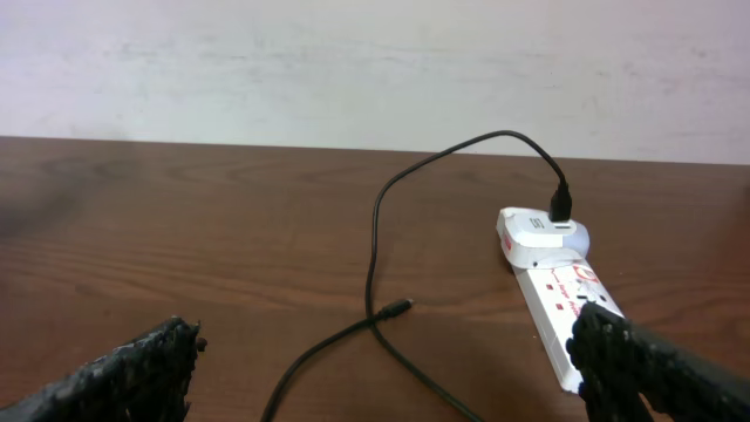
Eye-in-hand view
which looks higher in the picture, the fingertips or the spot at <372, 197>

the spot at <372, 197>

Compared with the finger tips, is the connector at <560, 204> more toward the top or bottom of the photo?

top

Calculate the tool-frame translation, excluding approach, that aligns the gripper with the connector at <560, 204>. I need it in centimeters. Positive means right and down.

16.2, 6.2

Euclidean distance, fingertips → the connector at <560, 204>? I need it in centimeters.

28.8

